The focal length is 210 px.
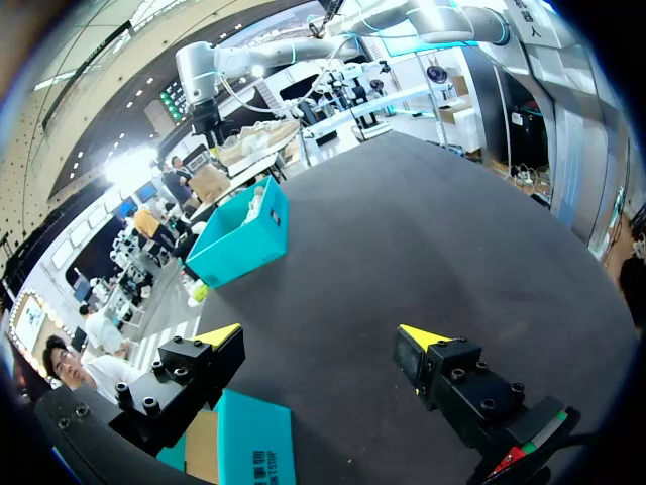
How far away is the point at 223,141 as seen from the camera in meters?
0.566

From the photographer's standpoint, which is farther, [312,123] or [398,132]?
[312,123]

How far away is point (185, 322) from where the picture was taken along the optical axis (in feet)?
6.753

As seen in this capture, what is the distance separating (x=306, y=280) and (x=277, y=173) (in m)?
2.131

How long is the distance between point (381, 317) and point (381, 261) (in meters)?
0.128

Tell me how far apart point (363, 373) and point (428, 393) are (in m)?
0.251

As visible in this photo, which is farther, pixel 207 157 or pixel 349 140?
pixel 207 157

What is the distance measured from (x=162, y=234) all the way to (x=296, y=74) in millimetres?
6010

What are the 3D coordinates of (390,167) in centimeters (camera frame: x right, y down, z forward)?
(24.8, -28.8, 69.8)

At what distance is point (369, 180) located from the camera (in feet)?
2.281

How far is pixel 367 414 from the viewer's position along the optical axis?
0.225 meters

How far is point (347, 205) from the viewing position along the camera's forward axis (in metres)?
0.637

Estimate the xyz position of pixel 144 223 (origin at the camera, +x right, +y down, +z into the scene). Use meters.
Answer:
(-3.986, -0.543, 3.605)

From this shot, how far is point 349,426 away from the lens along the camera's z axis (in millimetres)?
220

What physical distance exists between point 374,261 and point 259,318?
28.8cm

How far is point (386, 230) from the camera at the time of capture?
48.0 centimetres

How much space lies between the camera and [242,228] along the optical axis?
0.530 m

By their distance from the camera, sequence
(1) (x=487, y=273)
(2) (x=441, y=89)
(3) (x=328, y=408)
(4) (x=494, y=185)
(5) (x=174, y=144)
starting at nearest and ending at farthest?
(3) (x=328, y=408) < (1) (x=487, y=273) < (4) (x=494, y=185) < (2) (x=441, y=89) < (5) (x=174, y=144)

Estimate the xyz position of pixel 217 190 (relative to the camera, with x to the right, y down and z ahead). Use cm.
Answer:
(-113.4, -62.9, 209.5)

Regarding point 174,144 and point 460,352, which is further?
point 174,144

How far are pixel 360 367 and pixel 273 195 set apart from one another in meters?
0.604

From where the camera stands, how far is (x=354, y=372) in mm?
285

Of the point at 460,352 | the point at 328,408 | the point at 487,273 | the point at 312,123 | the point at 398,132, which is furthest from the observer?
the point at 312,123
